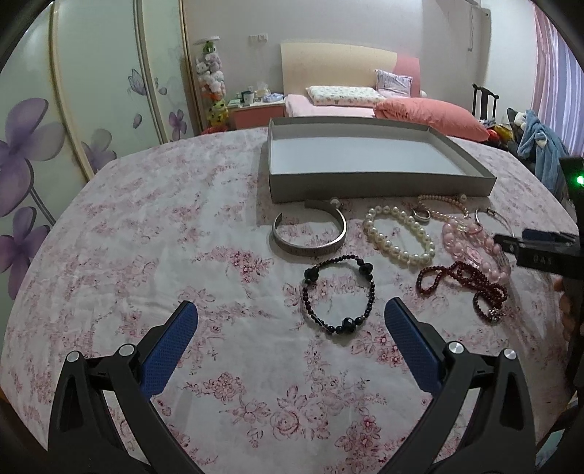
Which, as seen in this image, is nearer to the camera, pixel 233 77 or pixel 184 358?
pixel 184 358

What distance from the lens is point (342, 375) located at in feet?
0.377

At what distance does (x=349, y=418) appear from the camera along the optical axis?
0.095m

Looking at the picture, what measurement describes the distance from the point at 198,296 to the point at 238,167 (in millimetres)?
194

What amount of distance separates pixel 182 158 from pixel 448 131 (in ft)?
4.492

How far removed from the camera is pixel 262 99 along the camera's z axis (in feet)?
5.667

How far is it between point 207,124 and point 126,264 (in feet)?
7.014

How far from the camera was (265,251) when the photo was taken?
18.7 cm

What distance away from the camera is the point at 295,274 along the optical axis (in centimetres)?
17.0

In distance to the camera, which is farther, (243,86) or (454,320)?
(243,86)

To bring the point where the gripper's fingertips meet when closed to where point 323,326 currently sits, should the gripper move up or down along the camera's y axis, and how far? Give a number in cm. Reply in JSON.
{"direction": "down", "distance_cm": 2.2}

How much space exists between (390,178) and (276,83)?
213.4 centimetres

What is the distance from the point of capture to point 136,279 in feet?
0.550

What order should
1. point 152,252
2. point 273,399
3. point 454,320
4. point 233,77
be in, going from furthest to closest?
point 233,77 > point 152,252 > point 454,320 > point 273,399

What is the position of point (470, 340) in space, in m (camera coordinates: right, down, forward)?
(0.135, 0.078, 0.116)

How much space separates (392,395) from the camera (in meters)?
0.102

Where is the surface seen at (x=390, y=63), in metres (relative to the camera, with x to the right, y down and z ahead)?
(0.997, -1.741, 1.592)

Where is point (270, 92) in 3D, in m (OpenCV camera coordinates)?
(-0.199, -1.383, 1.837)

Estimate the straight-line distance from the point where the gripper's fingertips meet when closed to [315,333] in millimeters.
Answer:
33

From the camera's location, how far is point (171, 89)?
128.5 cm

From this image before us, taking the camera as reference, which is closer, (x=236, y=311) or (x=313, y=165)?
(x=236, y=311)

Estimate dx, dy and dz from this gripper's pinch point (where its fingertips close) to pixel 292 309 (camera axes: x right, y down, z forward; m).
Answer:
(0.001, 0.015, 0.019)

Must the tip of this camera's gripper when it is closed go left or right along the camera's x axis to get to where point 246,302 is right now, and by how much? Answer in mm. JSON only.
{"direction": "left", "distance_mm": 32}

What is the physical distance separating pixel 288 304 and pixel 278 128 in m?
0.308

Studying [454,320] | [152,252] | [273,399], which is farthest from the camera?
[152,252]

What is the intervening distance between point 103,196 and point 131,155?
17.3 cm

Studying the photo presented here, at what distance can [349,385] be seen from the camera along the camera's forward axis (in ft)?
0.359
